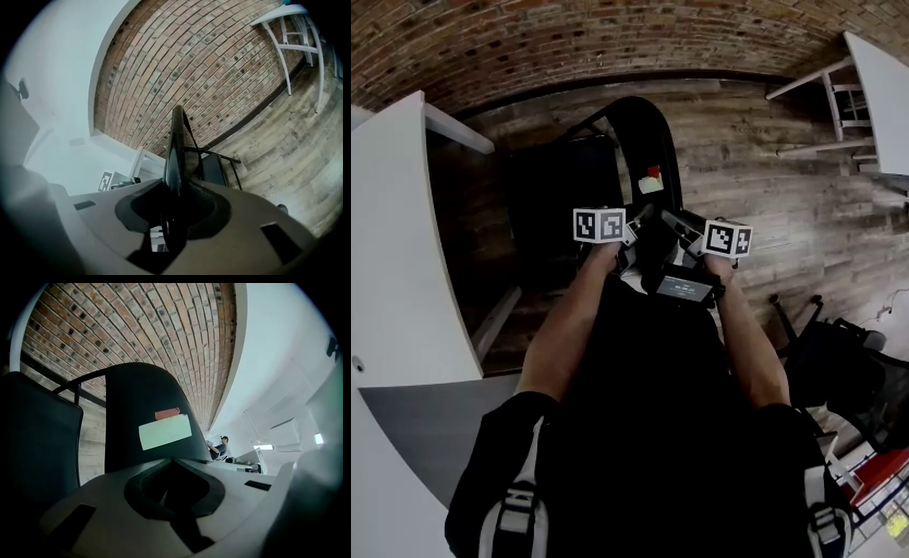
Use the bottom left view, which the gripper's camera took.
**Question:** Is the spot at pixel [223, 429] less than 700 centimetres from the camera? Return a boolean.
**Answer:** true

